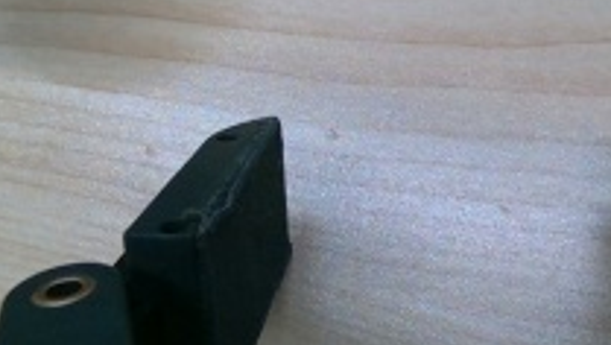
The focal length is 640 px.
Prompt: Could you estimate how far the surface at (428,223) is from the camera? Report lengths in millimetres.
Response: 108 mm

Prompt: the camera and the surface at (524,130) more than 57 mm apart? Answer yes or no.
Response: yes

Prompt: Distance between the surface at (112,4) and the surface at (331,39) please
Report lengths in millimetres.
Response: 47 mm

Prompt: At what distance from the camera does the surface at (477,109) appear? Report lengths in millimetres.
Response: 116 mm

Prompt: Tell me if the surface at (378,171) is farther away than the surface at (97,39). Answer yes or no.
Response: no

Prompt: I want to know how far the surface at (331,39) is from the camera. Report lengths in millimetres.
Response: 128 mm

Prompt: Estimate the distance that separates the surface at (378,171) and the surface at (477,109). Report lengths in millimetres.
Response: 23 mm

